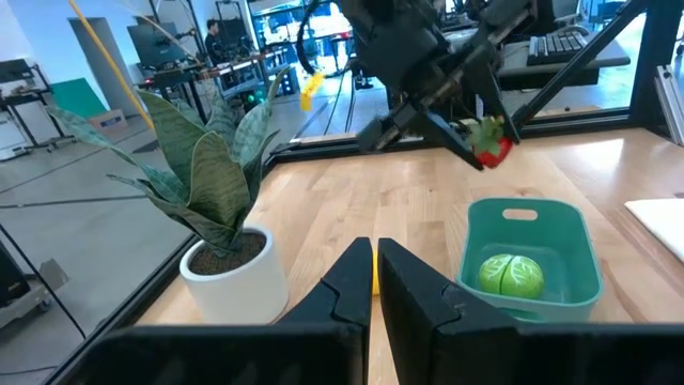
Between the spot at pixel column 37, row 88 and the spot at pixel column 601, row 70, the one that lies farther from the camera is the spot at pixel column 37, row 88.
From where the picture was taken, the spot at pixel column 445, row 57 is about 278 mm away.
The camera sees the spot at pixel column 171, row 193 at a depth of 298 mm.
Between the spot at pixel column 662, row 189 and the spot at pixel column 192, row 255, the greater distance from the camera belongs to the spot at pixel column 662, row 189.
